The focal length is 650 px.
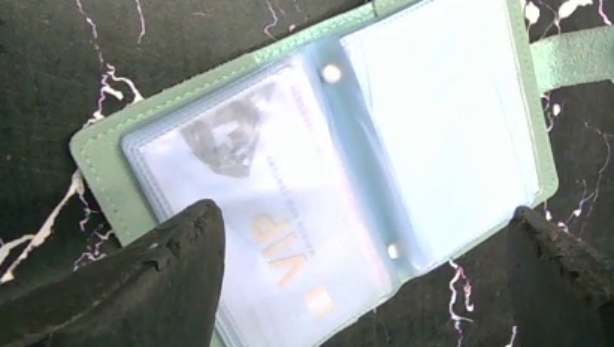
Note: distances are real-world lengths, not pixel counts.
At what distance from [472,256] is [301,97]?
108 millimetres

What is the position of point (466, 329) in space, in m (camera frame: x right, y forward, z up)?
(0.068, 0.269, -0.065)

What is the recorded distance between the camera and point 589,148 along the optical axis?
274mm

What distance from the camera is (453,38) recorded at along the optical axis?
21.3cm

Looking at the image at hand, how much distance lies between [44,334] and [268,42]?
0.138 metres

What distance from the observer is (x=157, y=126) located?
0.187 m

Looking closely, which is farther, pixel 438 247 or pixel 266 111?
pixel 438 247

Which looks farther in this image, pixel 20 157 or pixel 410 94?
pixel 410 94

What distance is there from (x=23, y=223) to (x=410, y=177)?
0.120 metres

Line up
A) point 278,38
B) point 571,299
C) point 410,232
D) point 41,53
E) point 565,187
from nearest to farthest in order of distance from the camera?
1. point 571,299
2. point 41,53
3. point 278,38
4. point 410,232
5. point 565,187

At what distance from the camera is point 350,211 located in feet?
0.714

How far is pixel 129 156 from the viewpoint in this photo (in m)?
0.185

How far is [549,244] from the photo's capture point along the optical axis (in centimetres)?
11.1

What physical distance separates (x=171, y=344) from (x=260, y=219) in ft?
0.303

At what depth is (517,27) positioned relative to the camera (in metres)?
0.231

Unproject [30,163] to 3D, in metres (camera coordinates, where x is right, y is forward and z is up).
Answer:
(-0.074, 0.184, 0.003)

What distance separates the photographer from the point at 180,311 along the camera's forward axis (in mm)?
119

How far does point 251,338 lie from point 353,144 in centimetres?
7.1

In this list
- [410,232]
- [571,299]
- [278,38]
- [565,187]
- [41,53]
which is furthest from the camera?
[565,187]

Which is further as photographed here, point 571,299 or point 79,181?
point 79,181

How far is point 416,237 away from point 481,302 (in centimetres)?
6.0

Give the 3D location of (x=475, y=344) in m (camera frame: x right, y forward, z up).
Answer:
(0.073, 0.274, -0.073)

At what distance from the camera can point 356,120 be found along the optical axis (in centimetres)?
21.0
